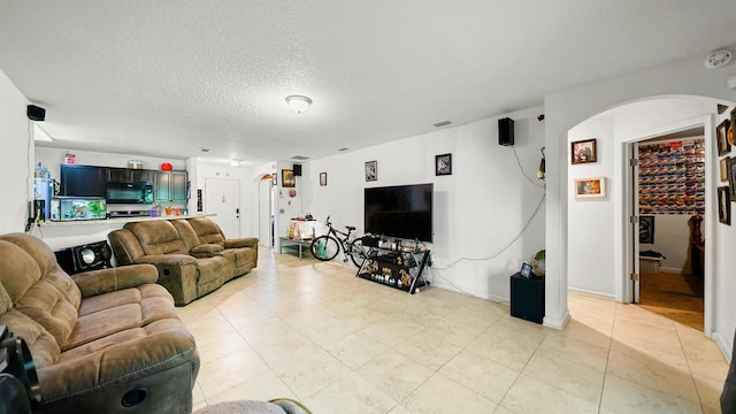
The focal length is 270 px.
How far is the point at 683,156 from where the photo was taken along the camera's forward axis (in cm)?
454

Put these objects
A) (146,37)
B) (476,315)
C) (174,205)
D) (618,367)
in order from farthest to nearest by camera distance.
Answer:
1. (174,205)
2. (476,315)
3. (618,367)
4. (146,37)

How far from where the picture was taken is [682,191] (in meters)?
4.56

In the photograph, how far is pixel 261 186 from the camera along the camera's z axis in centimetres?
786

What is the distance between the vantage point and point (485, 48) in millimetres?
1907

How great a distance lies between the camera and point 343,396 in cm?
177

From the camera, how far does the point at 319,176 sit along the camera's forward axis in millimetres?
6324

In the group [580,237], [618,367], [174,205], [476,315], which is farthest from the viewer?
[174,205]

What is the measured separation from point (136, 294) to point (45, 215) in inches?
61.8

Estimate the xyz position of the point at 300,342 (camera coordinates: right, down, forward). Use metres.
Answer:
(-0.61, 1.23, 2.45)

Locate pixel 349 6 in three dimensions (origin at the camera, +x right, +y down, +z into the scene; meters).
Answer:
(-0.10, -1.11, 1.48)

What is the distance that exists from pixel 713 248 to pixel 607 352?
138 cm

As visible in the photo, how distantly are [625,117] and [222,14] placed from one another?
4.30 meters

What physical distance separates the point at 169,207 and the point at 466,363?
6.63 m

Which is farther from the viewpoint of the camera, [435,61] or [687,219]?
[687,219]

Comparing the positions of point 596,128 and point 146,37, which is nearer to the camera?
point 146,37

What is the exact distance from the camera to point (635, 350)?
2271mm

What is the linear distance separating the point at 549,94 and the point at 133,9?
3326 millimetres

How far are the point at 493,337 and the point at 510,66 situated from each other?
238 cm

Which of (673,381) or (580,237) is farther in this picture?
(580,237)

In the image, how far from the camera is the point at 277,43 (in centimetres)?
180

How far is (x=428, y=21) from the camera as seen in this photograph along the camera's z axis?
162cm

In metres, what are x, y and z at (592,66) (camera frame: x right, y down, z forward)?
(1.80, -1.13, 2.15)
